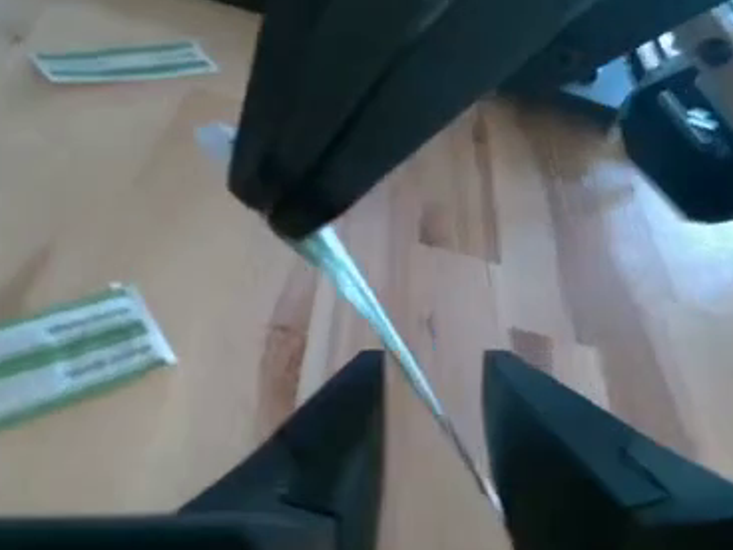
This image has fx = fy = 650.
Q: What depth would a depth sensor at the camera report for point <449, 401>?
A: Approx. 25.2 cm.
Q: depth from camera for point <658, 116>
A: Approx. 14.2 cm.
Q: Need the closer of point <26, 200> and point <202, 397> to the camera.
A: Point <202, 397>.
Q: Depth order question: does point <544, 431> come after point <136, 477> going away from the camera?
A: No.
